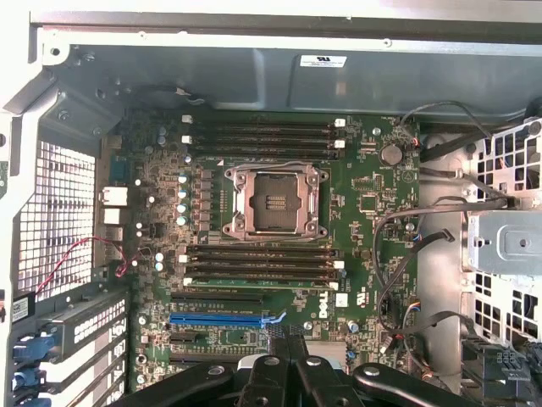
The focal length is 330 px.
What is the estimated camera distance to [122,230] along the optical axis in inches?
12.63

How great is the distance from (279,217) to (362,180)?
0.296 feet

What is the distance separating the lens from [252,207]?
33.1 cm

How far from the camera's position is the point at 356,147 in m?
0.34

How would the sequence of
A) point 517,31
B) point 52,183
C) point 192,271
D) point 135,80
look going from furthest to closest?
point 192,271
point 135,80
point 52,183
point 517,31

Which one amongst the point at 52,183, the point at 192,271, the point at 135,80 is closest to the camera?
the point at 52,183

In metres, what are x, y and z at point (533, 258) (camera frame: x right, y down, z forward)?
(0.200, 0.039, 0.251)

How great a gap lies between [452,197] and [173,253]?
26.5 cm

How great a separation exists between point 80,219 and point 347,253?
24.5 cm

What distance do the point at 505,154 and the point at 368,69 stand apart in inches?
6.58

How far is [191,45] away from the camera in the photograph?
0.19 meters

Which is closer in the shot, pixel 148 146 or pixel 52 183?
pixel 52 183

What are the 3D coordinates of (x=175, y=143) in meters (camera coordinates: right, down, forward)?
(-0.095, -0.064, 0.336)

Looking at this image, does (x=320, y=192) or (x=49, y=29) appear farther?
(x=320, y=192)

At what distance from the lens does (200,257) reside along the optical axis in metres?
0.33

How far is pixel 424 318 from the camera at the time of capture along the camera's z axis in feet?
1.14

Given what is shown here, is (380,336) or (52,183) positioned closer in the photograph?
(52,183)

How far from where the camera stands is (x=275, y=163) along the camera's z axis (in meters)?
0.33

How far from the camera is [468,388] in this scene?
27.9 cm

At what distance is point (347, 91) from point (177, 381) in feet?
0.84

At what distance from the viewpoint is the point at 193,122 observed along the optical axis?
330 millimetres

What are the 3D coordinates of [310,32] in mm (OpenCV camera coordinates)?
(23, -99, 188)
